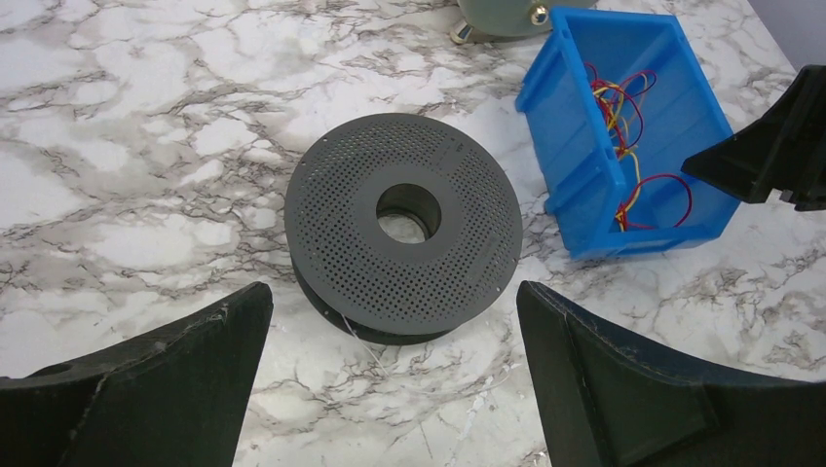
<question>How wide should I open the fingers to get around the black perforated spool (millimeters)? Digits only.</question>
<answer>194</answer>
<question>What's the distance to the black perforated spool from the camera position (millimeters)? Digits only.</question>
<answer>362</answer>
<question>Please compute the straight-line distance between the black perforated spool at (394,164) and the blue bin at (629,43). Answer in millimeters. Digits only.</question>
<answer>313</answer>
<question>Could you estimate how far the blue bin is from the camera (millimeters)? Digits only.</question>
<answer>461</answer>
